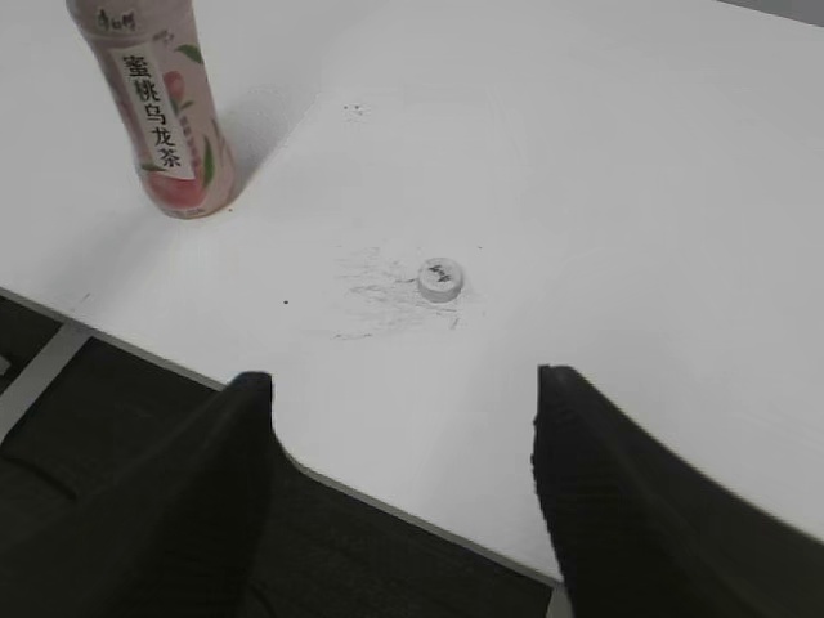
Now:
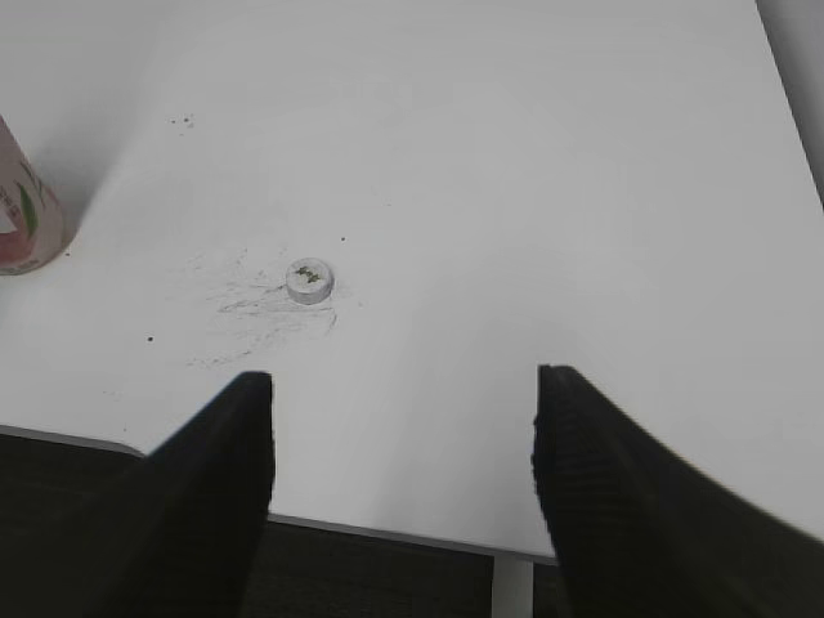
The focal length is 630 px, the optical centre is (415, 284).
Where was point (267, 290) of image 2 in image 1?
[398, 280]
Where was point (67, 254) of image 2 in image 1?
[230, 210]
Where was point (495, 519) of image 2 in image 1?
hidden
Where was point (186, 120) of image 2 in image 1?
[356, 107]
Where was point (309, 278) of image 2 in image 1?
[441, 277]
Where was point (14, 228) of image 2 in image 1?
[193, 176]
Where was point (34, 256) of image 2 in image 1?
[202, 205]
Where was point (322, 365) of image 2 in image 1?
[435, 363]
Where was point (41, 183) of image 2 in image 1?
[224, 141]
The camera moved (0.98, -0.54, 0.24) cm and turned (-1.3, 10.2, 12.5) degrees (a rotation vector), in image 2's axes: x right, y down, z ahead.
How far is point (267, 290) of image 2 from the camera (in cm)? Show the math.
In image 1: (398, 280)
Lens distortion: small
Corrected for the turn = (398, 280) rotated by (1.3, -10.2, -12.5) degrees = (283, 282)
Shift in x = 283 - 267 = 16 px
Pixels from centre = 283 - 415 = -132 px
Depth = (focal length × move right - pixels from centre × move ahead) / shift = (630 × 0.98 - (-132) × 0.24) / 16 = (617.4 - (-31.68)) / 16 = 649.08 / 16 = 40.6 cm
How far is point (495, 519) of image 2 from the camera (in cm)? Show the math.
In image 1: hidden, so can't triangulate
Estimated depth ≈ 33.5 cm
